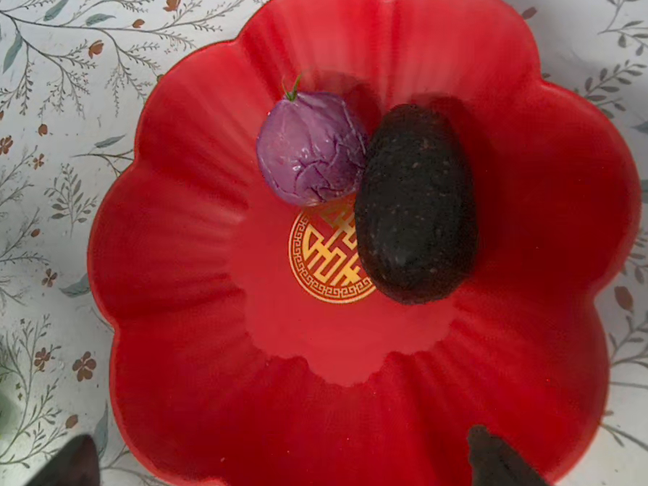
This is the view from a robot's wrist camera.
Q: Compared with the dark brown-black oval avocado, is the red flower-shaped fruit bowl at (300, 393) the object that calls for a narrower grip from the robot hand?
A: no
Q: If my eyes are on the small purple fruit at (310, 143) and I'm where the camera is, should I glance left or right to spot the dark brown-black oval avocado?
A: right
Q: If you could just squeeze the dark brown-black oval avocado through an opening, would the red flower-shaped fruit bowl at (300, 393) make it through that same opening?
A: no
